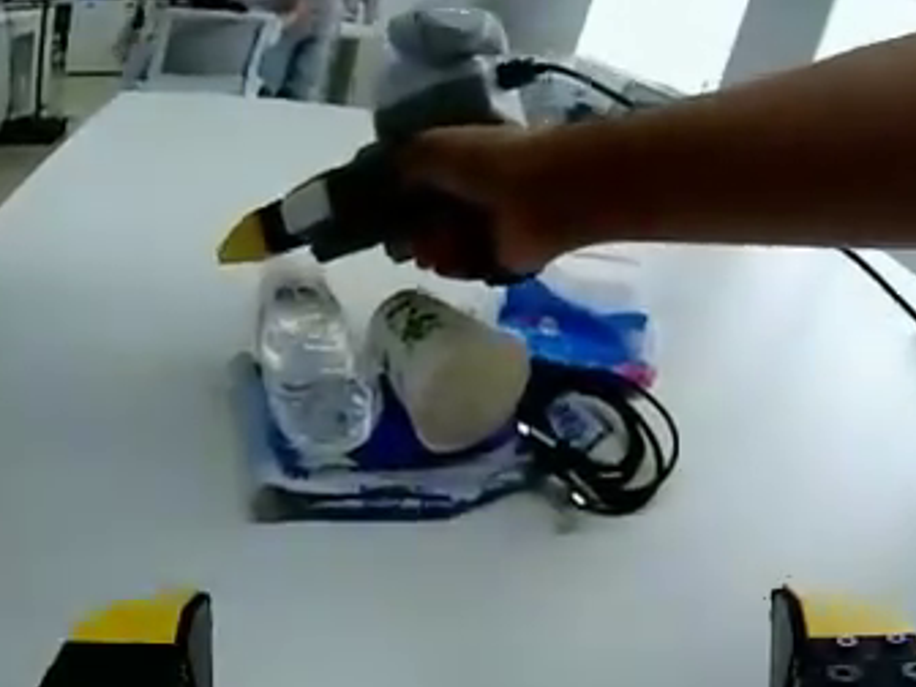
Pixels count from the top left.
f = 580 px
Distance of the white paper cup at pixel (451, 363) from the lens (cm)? 28.4 cm
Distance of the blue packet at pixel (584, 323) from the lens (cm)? 45.0 cm
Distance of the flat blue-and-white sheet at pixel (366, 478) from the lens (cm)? 28.6 cm
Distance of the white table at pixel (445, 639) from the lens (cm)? 23.1 cm
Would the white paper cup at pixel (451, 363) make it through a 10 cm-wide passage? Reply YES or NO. YES
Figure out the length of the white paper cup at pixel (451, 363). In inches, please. 3.7 in
